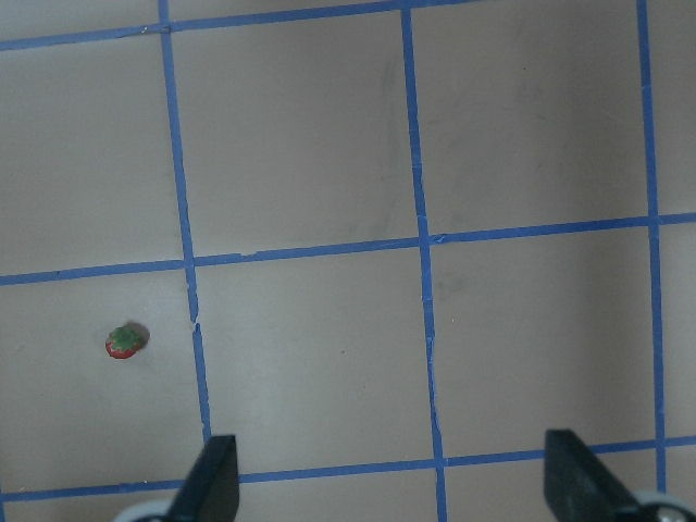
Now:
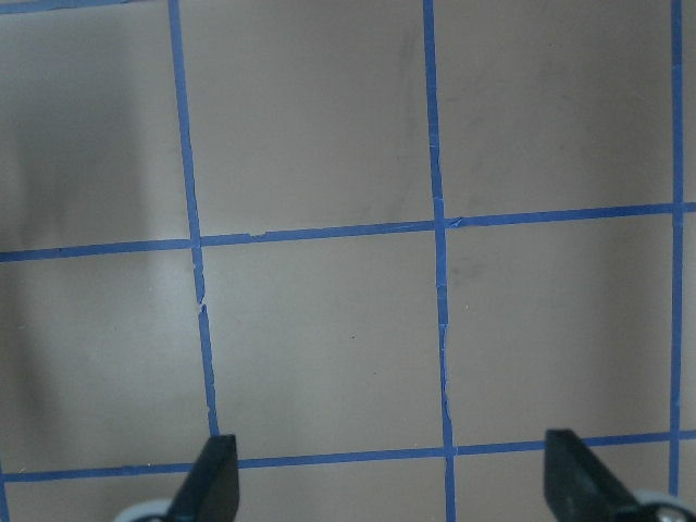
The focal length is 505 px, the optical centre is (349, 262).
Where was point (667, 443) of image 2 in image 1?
[653, 450]
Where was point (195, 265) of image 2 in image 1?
[188, 285]
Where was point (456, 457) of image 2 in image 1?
[446, 468]
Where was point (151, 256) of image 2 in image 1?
[146, 277]
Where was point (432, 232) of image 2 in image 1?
[417, 248]
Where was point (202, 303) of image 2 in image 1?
[196, 322]
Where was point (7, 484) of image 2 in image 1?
[6, 504]
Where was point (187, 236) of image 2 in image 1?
[181, 257]
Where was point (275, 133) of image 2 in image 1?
[264, 157]
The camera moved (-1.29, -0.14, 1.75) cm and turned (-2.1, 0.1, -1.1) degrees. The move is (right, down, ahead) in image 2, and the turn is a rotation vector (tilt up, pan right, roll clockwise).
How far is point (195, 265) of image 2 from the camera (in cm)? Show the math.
Same point in image 1: (188, 285)
Lens distortion: small
With the camera's turn undone = (188, 285) rotated by (2.1, -0.1, 1.1) degrees = (187, 263)
Parallax in x = 187 - 195 = -8 px, too small to triangulate
Depth by eye ≈ 50.6 cm
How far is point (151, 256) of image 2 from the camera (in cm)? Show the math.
Same point in image 1: (146, 277)
Lens distortion: small
With the camera's turn undone = (146, 277) rotated by (2.1, -0.1, 1.1) degrees = (145, 255)
Parallax in x = 145 - 151 = -6 px, too small to triangulate
Depth by eye ≈ 50.5 cm
